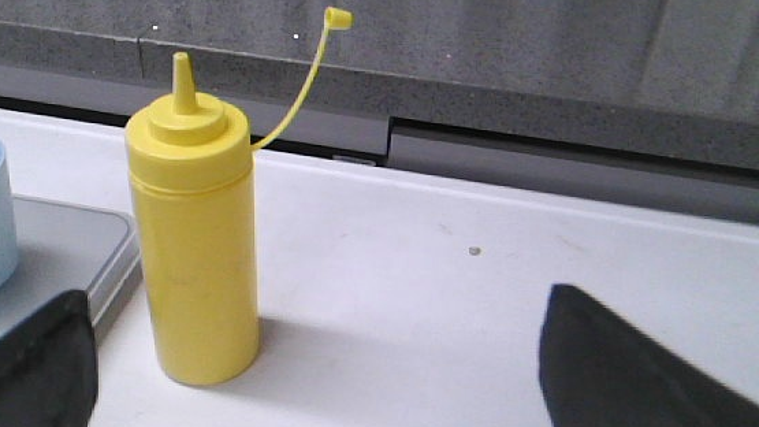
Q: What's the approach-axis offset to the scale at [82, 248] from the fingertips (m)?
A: 0.293 meters forward.
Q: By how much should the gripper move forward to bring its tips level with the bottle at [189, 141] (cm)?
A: About 20.2 centimeters.
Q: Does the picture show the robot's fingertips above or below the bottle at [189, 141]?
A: The robot's fingertips appear below the bottle at [189, 141] in the picture.
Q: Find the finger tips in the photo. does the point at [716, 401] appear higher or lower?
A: The point at [716, 401] is lower in the photo.
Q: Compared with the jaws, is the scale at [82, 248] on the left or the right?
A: The scale at [82, 248]? left.
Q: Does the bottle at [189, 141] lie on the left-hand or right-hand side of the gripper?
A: The bottle at [189, 141]? left.
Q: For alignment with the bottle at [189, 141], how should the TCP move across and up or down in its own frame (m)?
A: It's 0.065 meters left and 0.035 meters down in the gripper's frame.
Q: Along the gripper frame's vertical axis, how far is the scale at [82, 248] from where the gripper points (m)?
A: For the arm to point straight at the scale at [82, 248], its up/down shift in the gripper's frame is 0.142 meters down.
